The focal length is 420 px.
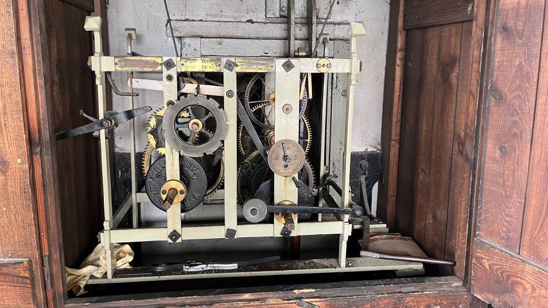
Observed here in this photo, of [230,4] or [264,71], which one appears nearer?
[264,71]

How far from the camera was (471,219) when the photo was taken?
66.8 inches

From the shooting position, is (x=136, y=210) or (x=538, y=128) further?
(x=136, y=210)

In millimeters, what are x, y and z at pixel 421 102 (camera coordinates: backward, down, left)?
(-2143, -263, -751)

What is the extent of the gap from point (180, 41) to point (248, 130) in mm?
793

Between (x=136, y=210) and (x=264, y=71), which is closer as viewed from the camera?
(x=264, y=71)

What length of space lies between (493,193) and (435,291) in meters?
0.47

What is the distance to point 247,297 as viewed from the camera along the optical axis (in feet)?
5.38

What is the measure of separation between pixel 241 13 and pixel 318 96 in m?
0.61

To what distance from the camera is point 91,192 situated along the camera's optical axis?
7.03 feet

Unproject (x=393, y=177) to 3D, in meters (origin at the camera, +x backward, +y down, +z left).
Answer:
(-2.40, 0.14, -0.69)

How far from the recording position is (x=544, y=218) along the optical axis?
141cm

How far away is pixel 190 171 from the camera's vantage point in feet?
5.60

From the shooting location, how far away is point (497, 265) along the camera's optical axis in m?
1.60

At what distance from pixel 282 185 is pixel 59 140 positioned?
930mm

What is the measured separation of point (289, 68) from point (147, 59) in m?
0.53

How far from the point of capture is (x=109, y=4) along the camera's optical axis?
2.15 m

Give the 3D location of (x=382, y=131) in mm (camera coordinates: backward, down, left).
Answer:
(-2448, -129, -630)

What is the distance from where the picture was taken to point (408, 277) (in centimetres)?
197

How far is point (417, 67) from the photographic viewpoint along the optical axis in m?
2.17

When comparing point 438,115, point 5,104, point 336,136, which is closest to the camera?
point 5,104

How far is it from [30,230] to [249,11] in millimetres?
1460

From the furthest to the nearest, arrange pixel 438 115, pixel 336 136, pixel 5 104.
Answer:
1. pixel 336 136
2. pixel 438 115
3. pixel 5 104
